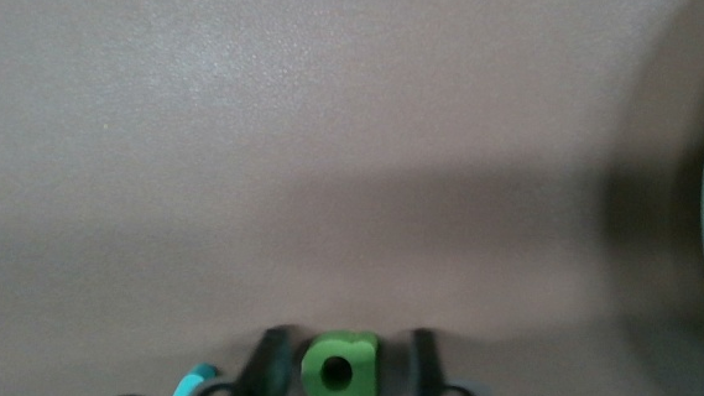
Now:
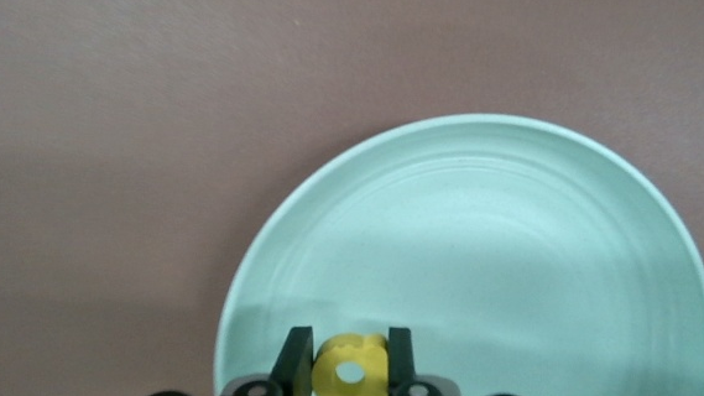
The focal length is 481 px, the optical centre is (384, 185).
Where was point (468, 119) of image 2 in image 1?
out of view
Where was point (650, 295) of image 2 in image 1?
out of view
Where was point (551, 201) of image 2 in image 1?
out of view
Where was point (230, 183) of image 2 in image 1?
[609, 54]
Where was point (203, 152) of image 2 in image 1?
[563, 25]
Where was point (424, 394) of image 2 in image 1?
on the gripper
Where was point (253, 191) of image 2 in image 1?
[641, 55]
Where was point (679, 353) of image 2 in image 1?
out of view
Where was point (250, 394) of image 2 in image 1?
on the gripper
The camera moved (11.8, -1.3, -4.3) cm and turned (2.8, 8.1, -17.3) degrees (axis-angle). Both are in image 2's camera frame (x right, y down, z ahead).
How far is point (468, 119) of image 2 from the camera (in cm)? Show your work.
Match in image 1: out of view, so can't triangulate
Depth by eye ≈ 17.7 cm
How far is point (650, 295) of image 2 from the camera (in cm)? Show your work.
Match in image 1: out of view, so can't triangulate
Depth by eye ≈ 19.9 cm
